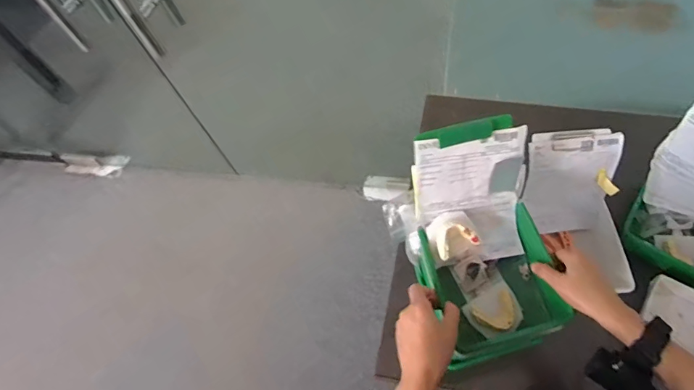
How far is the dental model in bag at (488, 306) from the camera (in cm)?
56.3
